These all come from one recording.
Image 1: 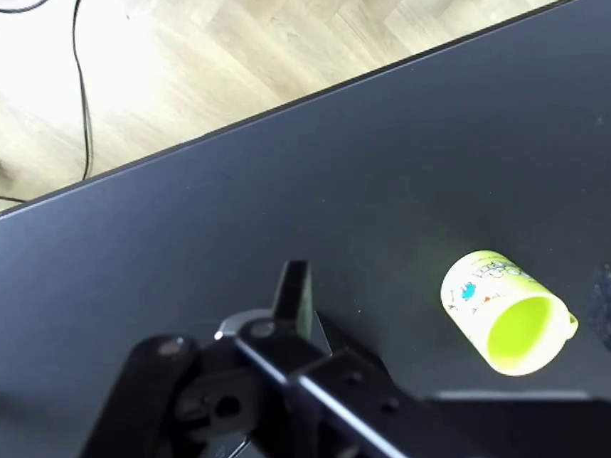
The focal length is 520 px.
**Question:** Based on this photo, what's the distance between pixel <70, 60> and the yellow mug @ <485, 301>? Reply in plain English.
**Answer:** Looks like 101.8cm.

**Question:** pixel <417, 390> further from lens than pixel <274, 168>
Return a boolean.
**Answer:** true

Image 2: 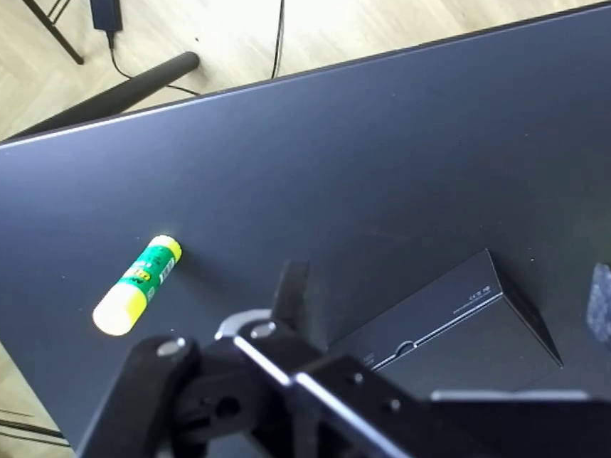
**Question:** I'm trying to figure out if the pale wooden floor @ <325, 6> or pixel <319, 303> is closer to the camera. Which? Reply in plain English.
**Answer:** Pixel <319, 303> is the nearer one.

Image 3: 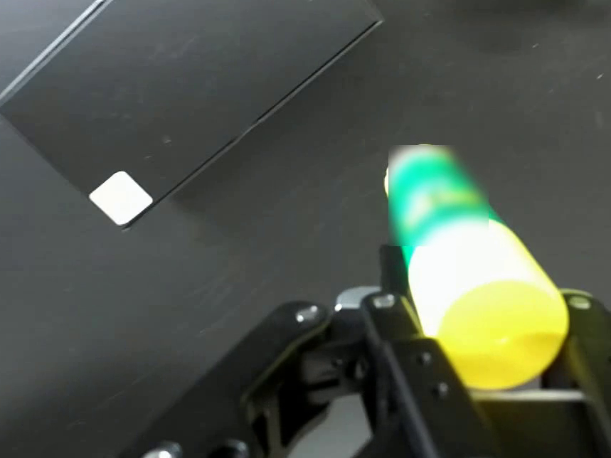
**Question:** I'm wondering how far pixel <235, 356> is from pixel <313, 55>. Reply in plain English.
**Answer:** Close to 22.1cm.

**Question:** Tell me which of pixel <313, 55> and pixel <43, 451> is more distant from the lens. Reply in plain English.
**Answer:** It's pixel <43, 451>.

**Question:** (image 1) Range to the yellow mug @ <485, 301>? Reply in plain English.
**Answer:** The depth is 45.8cm.

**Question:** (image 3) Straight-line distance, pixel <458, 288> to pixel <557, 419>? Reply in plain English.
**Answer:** That's roughly 3.5cm.

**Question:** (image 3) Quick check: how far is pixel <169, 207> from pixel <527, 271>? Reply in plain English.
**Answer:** About 34.2cm.

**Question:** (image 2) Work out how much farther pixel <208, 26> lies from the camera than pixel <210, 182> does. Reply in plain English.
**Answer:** Something like 72.6cm.

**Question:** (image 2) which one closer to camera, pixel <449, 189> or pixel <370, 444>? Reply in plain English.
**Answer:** pixel <370, 444>

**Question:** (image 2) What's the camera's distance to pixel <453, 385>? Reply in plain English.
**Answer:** It's 46.5cm away.

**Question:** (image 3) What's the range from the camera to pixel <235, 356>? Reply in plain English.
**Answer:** Estimated at 10.8cm.

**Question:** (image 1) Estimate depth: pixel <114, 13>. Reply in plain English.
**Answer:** Depth: 110.4cm.

